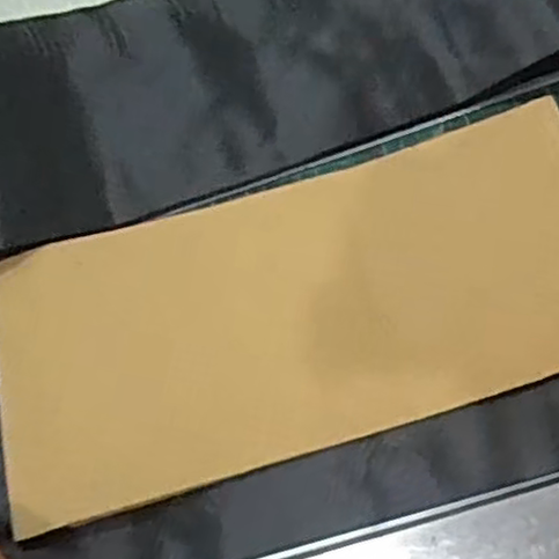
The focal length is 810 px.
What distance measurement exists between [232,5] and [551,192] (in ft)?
0.723

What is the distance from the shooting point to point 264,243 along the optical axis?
0.440 m

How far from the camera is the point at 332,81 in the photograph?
466 mm

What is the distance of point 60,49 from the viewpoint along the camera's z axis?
479mm

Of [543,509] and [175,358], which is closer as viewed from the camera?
[543,509]

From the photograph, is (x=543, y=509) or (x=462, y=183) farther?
(x=462, y=183)

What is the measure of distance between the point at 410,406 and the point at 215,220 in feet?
0.471

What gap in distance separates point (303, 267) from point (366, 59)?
13.1 cm

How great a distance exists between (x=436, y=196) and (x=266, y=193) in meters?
0.094

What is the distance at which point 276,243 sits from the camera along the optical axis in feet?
1.443

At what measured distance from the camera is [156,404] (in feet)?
1.357

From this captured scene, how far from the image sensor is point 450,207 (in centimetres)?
43.4

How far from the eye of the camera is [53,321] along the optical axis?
0.431m

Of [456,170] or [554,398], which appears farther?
[456,170]

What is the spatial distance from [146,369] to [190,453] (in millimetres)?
48

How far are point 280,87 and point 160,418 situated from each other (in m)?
0.198

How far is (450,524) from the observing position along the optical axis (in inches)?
15.11

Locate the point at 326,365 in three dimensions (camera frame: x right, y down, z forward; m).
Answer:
(0.024, 0.043, 0.417)

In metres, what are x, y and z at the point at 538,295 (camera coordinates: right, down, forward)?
(0.132, 0.008, 0.406)

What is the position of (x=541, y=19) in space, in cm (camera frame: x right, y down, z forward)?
(15.3, -15.3, 45.7)

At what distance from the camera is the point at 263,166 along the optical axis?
1.502ft
